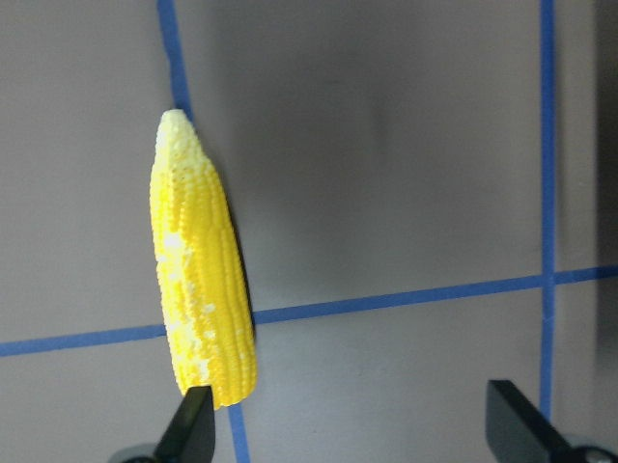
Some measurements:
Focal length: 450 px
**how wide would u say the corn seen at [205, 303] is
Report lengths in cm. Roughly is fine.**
5 cm

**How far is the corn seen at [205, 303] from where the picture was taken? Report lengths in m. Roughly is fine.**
0.26 m

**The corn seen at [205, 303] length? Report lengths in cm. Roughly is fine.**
18 cm

